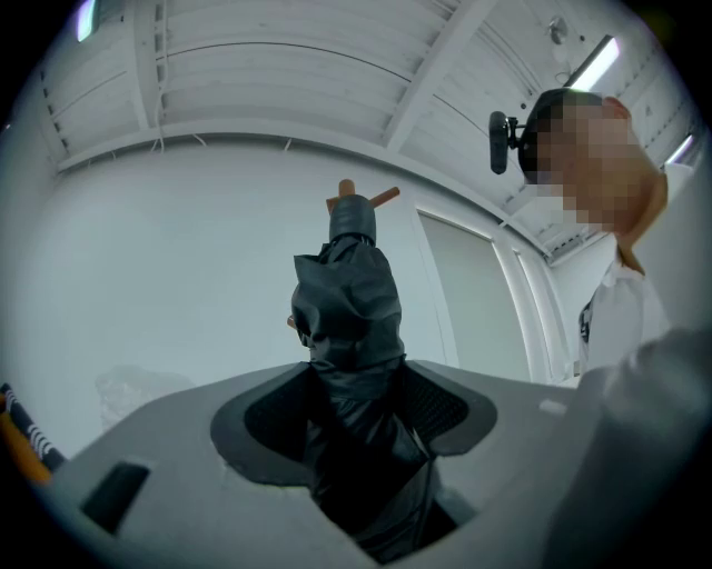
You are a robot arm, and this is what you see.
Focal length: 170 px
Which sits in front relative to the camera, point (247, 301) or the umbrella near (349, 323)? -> The umbrella near (349, 323) is closer.
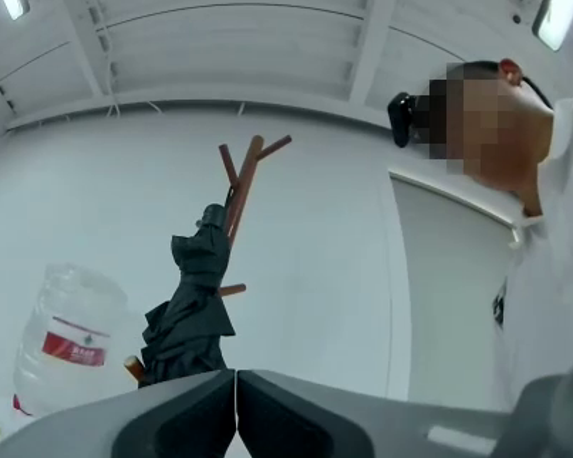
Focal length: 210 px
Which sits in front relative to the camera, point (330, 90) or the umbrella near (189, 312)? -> The umbrella near (189, 312) is closer.
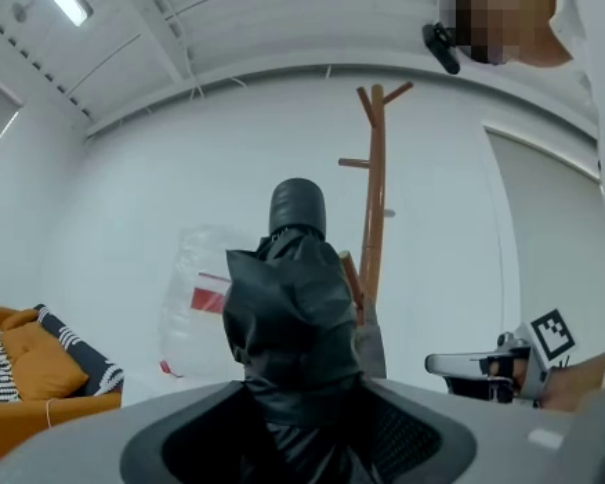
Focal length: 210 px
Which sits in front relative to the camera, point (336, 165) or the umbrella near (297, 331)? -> The umbrella near (297, 331) is closer.
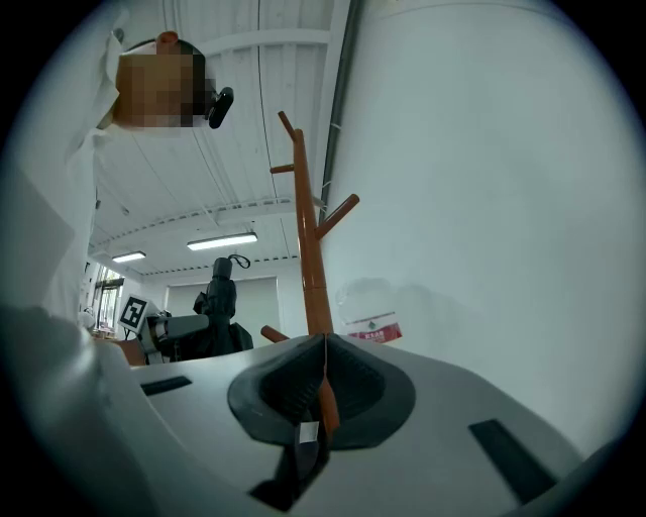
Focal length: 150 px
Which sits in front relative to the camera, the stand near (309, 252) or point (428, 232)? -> The stand near (309, 252) is closer.
